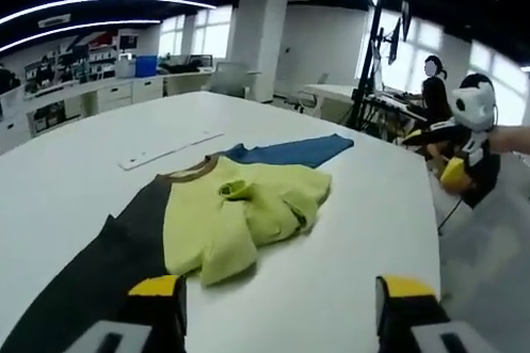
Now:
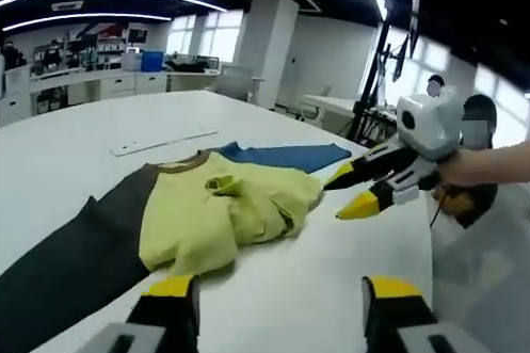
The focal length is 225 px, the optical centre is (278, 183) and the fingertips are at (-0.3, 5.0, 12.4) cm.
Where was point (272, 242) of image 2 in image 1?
[287, 240]
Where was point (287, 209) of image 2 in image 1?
[298, 207]
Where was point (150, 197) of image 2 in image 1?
[167, 209]
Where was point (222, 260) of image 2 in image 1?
[244, 263]
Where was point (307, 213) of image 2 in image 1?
[317, 208]
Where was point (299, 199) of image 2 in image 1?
[308, 196]
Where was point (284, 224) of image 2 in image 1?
[297, 222]
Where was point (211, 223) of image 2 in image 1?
[229, 228]
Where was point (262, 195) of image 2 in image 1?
[274, 196]
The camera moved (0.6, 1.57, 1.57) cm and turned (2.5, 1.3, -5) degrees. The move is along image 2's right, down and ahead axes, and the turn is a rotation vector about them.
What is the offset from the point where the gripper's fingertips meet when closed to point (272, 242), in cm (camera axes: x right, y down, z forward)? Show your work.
In image 1: (287, 240)
Lens distortion: small
With the camera's turn undone = (287, 240) rotated by (-2.5, -1.3, 5) degrees = (276, 251)
Parallax in y = 251 - 242 = 9 px, too small to triangulate
Depth ~ 27.5 cm
Right of the camera ~ -0.8 cm
Down from the camera ~ 7.4 cm
From the fingertips = (right, down, depth) - fingertips = (-0.8, 7.4, 27.5) - (-0.3, 5.0, 12.4) = (-0.5, 2.4, 15.1) cm
Is that point where the fingertips would close? no
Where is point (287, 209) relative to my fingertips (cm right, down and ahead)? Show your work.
In image 1: (298, 207)
Lens distortion: small
With the camera's turn undone = (298, 207) rotated by (-2.5, -1.3, 5) degrees = (290, 218)
Parallax in y = 218 - 209 = 9 px, too small to triangulate
Depth ~ 29.4 cm
Right of the camera = (x - centre x) * depth / focal length = (287 - 278) * 29.4 / 225 = 1.2 cm
Down from the camera = (y - centre y) * depth / focal length = (209 - 183) * 29.4 / 225 = 3.4 cm
From the fingertips = (right, down, depth) - fingertips = (1.2, 3.4, 29.4) - (-0.3, 5.0, 12.4) = (1.5, -1.6, 17.0) cm
Is that point where the fingertips would close? no
